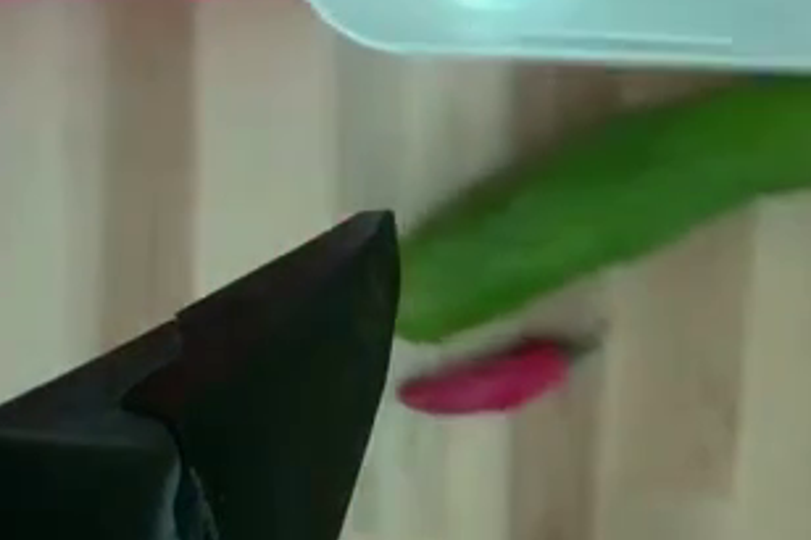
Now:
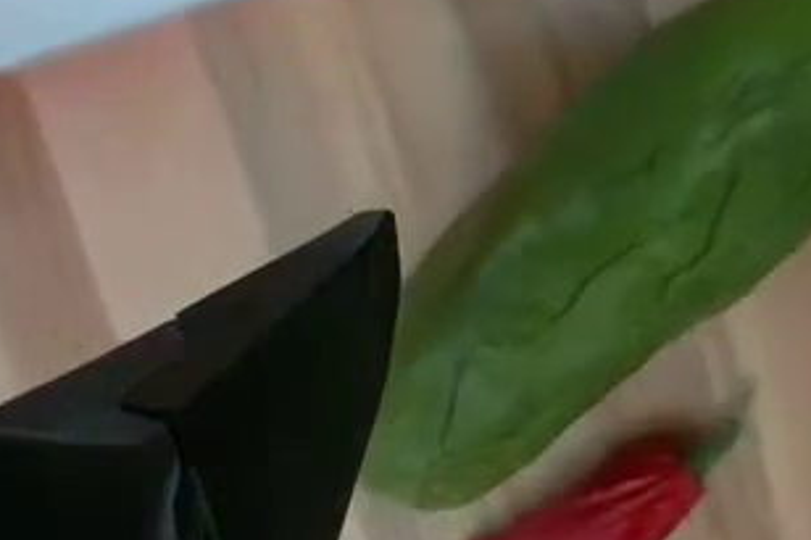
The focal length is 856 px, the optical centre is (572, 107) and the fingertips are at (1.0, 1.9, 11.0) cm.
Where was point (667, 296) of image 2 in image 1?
[603, 249]
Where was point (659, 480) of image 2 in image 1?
[541, 364]
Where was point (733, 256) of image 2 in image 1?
[639, 237]
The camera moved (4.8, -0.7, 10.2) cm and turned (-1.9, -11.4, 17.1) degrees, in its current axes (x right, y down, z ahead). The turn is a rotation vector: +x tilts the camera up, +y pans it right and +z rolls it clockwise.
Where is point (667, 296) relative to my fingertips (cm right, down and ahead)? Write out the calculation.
Match in image 1: (603, 249)
Lens distortion: small
Corrected for the turn = (603, 249) rotated by (1.9, 11.4, -17.1) degrees = (812, 183)
Parallax in x = 812 − 667 = 145 px
Pixels from centre = 812 − 572 = 240 px
Depth = (focal length × move right − pixels from centre × move ahead) ÷ parallax = (856 × 4.8 − 240 × 10.2) ÷ 145 = (4108.8 − 2448) ÷ 145 = 1660.8 ÷ 145 = 11.5 cm
Right of the camera = (x − centre x) × depth ÷ focal length = (667 − 572) × 11.5 ÷ 856 = 1.3 cm
Down from the camera = (y − centre y) × depth ÷ focal length = (296 − 107) × 11.5 ÷ 856 = 2.5 cm
From the fingertips = (right, down, depth) − fingertips = (1.3, 2.5, 11.5) − (1.0, 1.9, 11.0) = (0.3, 0.6, 0.5) cm
Is that point where the fingertips would close? yes
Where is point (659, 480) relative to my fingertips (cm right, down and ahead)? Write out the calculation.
Match in image 1: (541, 364)
Lens distortion: small
Corrected for the turn = (541, 364) rotated by (1.9, 11.4, -17.1) degrees = (784, 311)
Parallax in y = 311 − 480 = -169 px
Pixels from centre = 311 − 107 = 204 px
Depth = (focal length × move down − pixels from centre × move ahead) ÷ parallax = (856 × (-0.7) − 204 × 10.2) ÷ (-169) = (-599.2 − 2080.8) ÷ (-169) = -2680 ÷ (-169) = 15.9 cm
Right of the camera = (x − centre x) × depth ÷ focal length = (659 − 572) × 15.9 ÷ 856 = 1.6 cm
Down from the camera = (y − centre y) × depth ÷ focal length = (480 − 107) × 15.9 ÷ 856 = 6.9 cm
From the fingertips = (right, down, depth) − fingertips = (1.6, 6.9, 15.9) − (1.0, 1.9, 11.0) = (0.6, 5.0, 4.9) cm
Is that point where the fingertips would close? no
